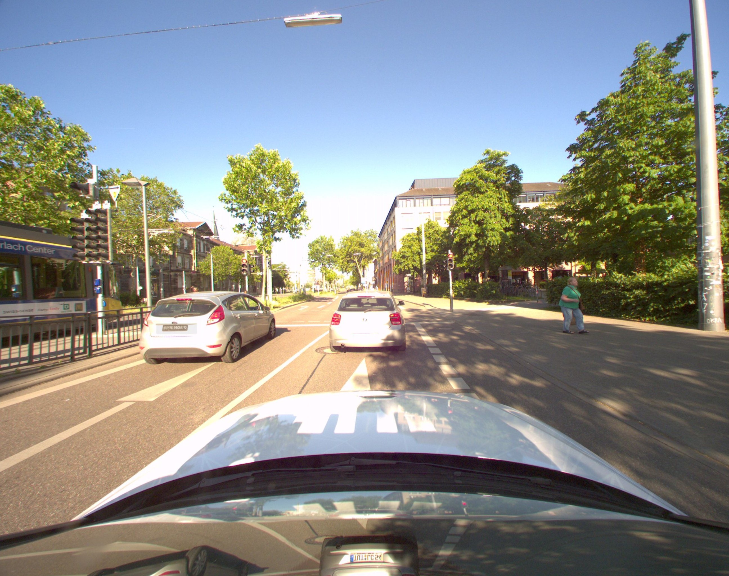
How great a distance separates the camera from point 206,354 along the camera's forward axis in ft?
16.5

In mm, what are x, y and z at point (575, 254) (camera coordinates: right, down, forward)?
(18390, -2797, 24396)

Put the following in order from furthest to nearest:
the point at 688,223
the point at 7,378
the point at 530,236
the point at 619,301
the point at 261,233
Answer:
the point at 530,236, the point at 261,233, the point at 619,301, the point at 688,223, the point at 7,378

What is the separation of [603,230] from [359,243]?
7059cm

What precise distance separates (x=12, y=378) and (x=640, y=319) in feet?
51.9

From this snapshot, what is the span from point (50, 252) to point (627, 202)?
2004 cm

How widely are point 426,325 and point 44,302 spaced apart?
12.2 m

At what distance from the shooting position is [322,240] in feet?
202

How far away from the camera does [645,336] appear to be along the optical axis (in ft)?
22.2

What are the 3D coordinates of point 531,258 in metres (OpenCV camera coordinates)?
(18.08, -3.02, 30.43)

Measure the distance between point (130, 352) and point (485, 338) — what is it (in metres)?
8.84

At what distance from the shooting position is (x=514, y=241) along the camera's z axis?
20785 millimetres

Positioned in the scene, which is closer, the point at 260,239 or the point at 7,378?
the point at 7,378

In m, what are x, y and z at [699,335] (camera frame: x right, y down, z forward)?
(7.86, 1.15, 6.50)

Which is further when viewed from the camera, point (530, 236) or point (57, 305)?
point (530, 236)

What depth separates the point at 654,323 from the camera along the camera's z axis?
8357 millimetres

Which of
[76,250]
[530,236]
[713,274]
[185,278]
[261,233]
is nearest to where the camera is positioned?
[713,274]

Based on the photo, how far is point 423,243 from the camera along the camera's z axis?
113 ft

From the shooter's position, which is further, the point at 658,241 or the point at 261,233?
the point at 261,233

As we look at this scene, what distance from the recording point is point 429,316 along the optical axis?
44.1 ft

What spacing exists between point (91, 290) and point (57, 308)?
1401mm

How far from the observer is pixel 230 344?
542 cm

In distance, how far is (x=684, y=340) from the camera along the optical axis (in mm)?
6149
